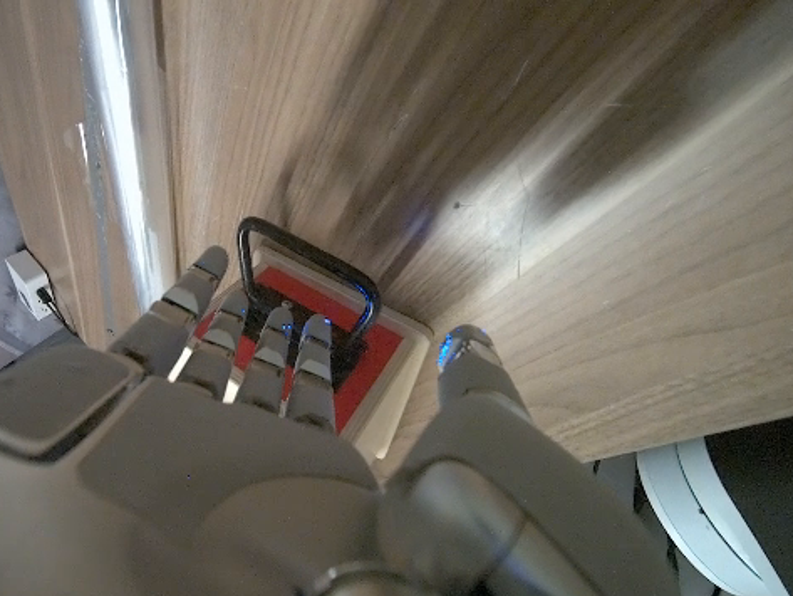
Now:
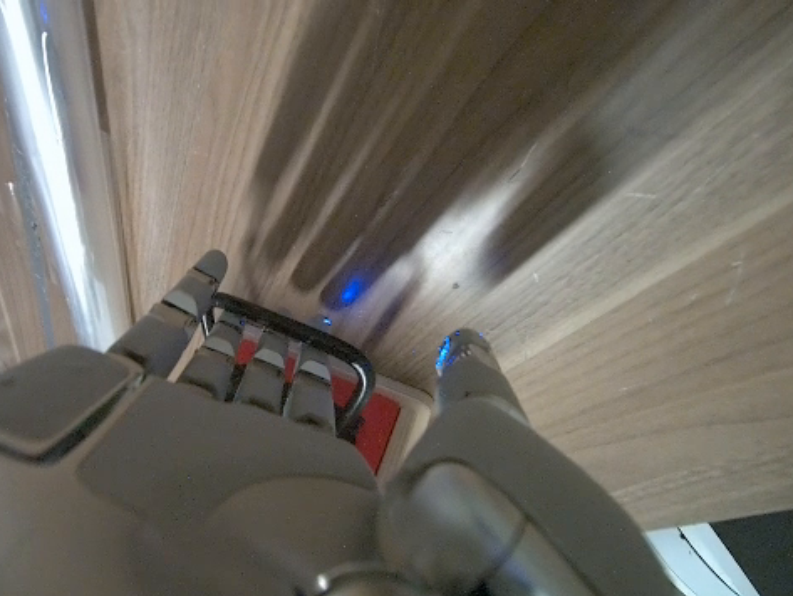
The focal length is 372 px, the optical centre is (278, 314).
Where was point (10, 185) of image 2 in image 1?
[80, 126]
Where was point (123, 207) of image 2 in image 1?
[174, 143]
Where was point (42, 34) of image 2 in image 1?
out of view
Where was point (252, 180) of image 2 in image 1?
[284, 110]
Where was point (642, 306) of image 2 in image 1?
[622, 216]
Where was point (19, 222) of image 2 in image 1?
[85, 163]
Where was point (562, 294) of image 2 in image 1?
[550, 208]
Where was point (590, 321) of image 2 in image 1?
[576, 234]
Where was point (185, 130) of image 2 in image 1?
[229, 65]
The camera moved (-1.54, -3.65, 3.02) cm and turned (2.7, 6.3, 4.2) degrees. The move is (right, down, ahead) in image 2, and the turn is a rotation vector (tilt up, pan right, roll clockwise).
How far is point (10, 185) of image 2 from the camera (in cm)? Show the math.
Match in image 1: (80, 126)
Lens distortion: small, but non-square pixels can throw off triangulation
Estimated depth ~ 34.6 cm
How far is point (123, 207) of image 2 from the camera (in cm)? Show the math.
Match in image 1: (174, 143)
Lens distortion: small, but non-square pixels can throw off triangulation
Estimated depth ~ 27.5 cm
